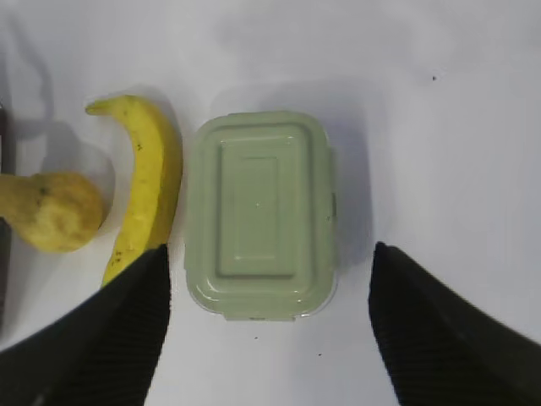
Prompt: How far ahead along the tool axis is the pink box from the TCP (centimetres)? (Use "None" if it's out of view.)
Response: None

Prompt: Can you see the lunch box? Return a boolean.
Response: true

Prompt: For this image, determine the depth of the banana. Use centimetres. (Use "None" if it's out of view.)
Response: approximately 33.2 centimetres

